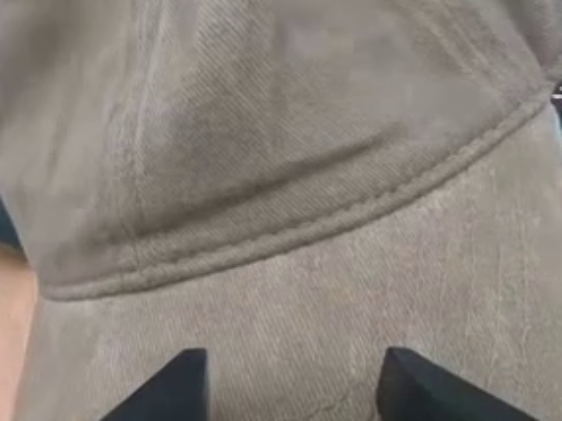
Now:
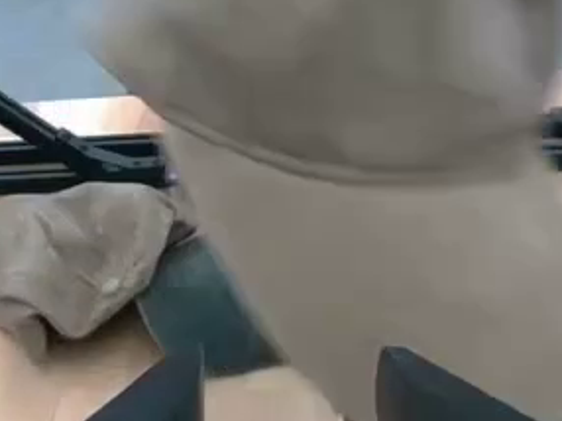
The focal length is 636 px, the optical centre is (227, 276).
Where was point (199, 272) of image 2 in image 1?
hidden
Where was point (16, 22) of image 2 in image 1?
out of view
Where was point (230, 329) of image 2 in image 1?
hidden
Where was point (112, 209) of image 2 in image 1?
out of view
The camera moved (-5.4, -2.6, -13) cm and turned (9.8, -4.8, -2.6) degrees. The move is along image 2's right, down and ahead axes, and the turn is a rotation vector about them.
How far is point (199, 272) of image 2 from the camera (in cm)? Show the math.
Same point in image 1: hidden, so can't triangulate
Depth ≈ 48.9 cm
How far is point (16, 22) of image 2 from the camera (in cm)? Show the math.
Same point in image 1: out of view, so can't triangulate
Depth ≈ 283.4 cm
